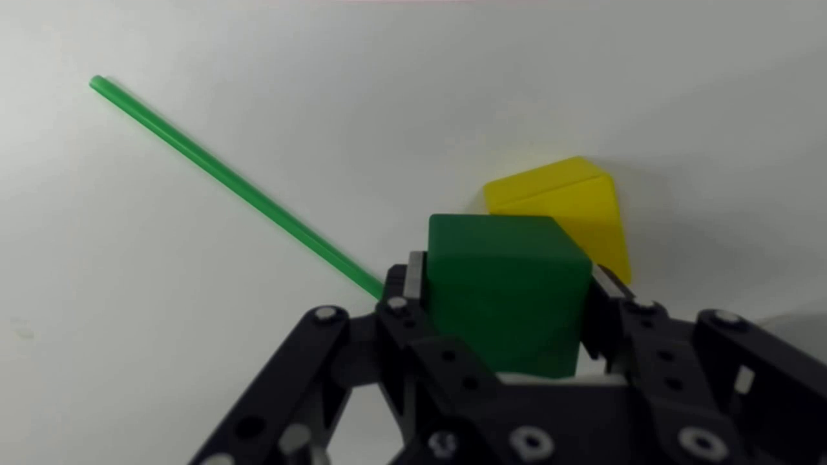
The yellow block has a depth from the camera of 17.3cm.
